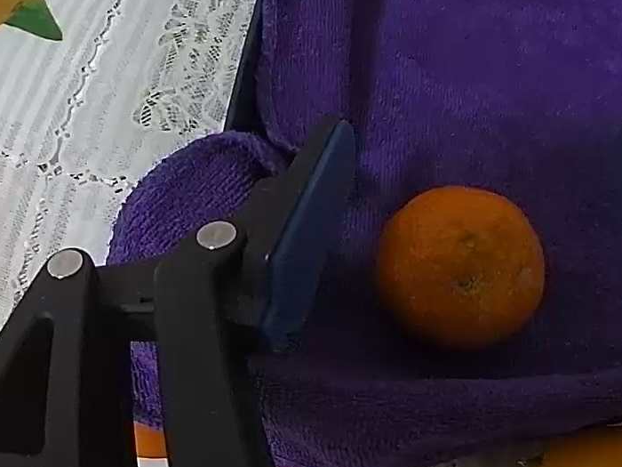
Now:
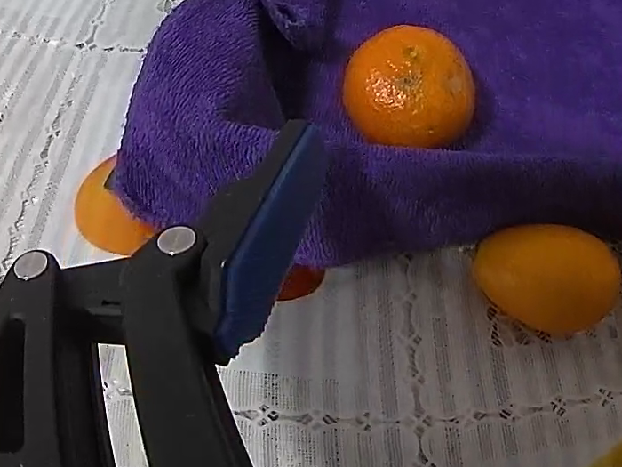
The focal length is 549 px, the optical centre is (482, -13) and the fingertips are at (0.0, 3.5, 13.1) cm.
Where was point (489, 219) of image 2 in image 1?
[555, 429]
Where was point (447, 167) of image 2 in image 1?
[505, 398]
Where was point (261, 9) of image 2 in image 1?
[258, 170]
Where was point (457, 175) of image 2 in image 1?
[516, 405]
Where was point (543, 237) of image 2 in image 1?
[616, 447]
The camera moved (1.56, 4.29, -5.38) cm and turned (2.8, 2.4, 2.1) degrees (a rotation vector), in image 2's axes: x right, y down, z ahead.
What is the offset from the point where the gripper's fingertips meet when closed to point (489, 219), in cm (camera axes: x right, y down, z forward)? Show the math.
In image 1: (555, 429)
Lens distortion: too large to triangulate
Estimated depth ≈ 14.8 cm
Right of the camera ≈ 0.2 cm
Down from the camera ≈ 6.6 cm
From the fingertips = (right, down, depth) - fingertips = (0.2, 6.6, 14.8) - (0.0, 3.5, 13.1) = (0.2, 3.1, 1.7) cm
Between the fingers? no
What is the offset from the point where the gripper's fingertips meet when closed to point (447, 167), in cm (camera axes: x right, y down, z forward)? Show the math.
In image 1: (505, 398)
Lens distortion: too large to triangulate
Estimated depth ≈ 13.8 cm
Right of the camera ≈ -0.9 cm
Down from the camera ≈ 4.7 cm
From the fingertips = (right, down, depth) - fingertips = (-0.9, 4.7, 13.8) - (0.0, 3.5, 13.1) = (-0.9, 1.2, 0.7) cm
Between the fingers? maybe
